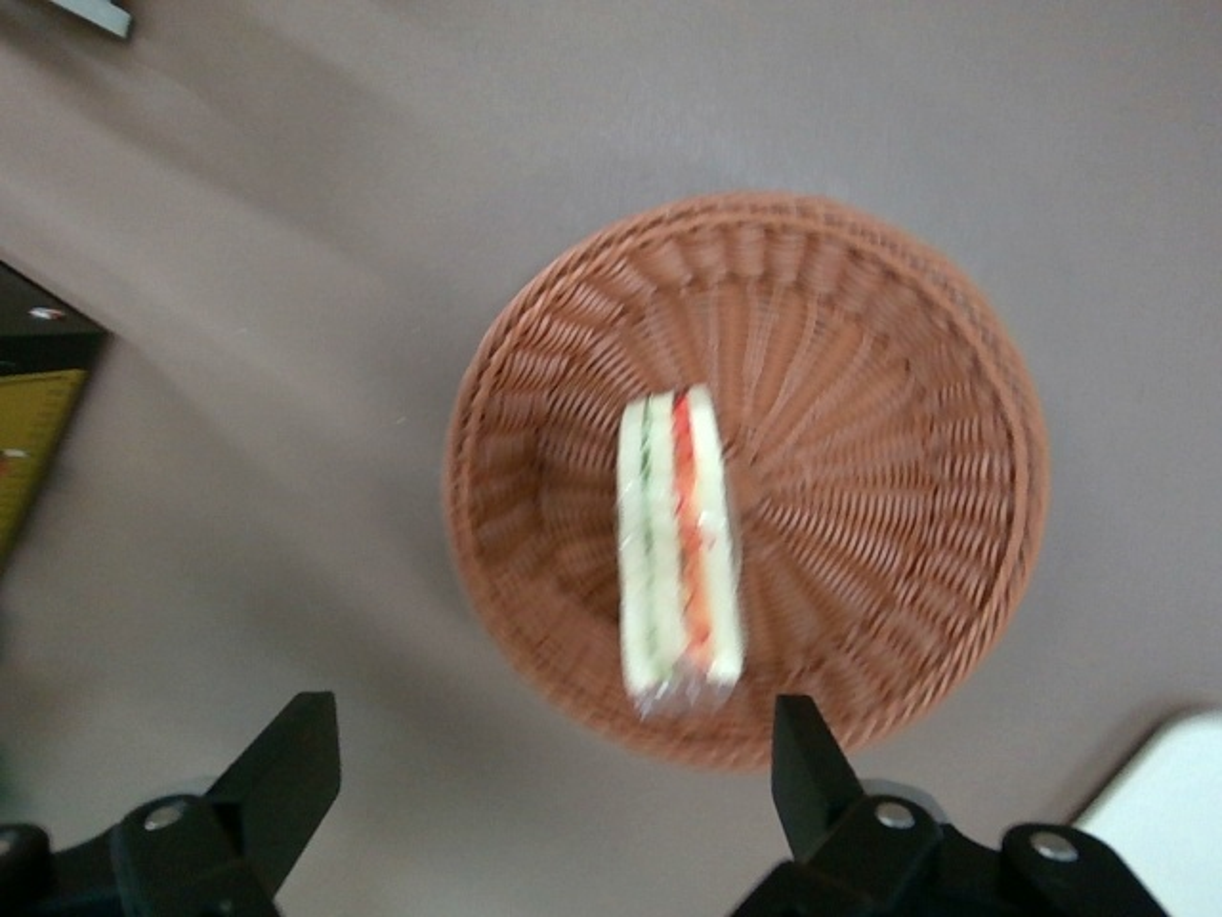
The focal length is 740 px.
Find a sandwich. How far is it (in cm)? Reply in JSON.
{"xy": [678, 554], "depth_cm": 33.2}
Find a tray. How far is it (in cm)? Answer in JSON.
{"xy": [1175, 803], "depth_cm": 43.2}
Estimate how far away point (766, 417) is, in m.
0.39
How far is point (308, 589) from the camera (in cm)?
45.3
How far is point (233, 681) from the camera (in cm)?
47.2
